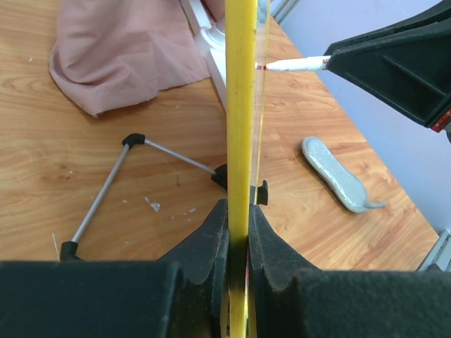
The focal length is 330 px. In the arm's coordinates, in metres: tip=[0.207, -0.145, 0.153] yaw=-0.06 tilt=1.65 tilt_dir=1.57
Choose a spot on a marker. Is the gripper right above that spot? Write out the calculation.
Marker: at (311, 64)
Going straight down, the gripper lands at: (119, 316)
Error right in the image ~ 0.034 m
Error up in the image ~ 0.120 m
Image right, in the arm's axes = (cos(yaw), sin(yaw)) = (cos(-0.06), sin(-0.06)) = (0.998, -0.060)
Image up, in the arm's axes = (-sin(yaw), cos(yaw)) = (0.060, 0.998)
Move = error right * image right + error up * image up = 0.034 * (0.998, -0.060) + 0.120 * (0.060, 0.998) = (0.041, 0.118) m
Goal = tip + move = (0.207, -0.145) + (0.041, 0.118) = (0.248, -0.027) m
Length of the move = sqrt(0.041**2 + 0.118**2) = 0.125 m
Lined up (within 0.02 m)? 0.125 >= 0.02, so no
